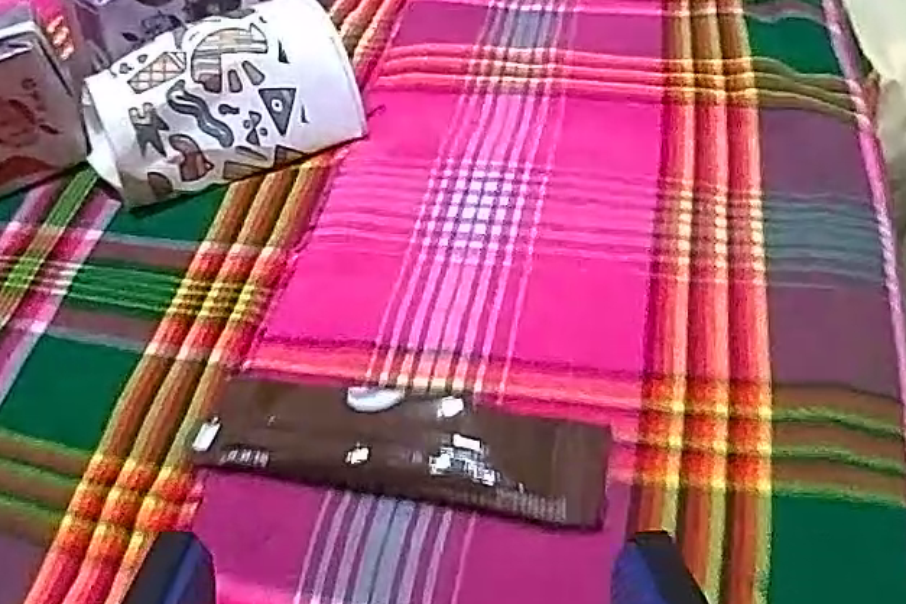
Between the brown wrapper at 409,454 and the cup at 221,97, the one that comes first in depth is the brown wrapper.
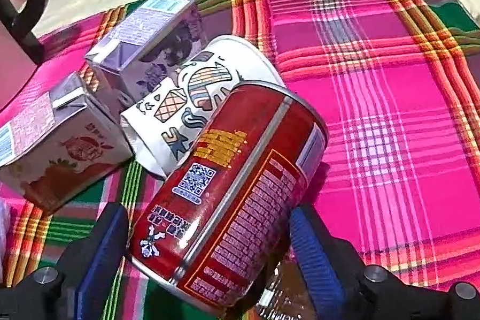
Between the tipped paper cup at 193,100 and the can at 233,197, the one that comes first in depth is the can.
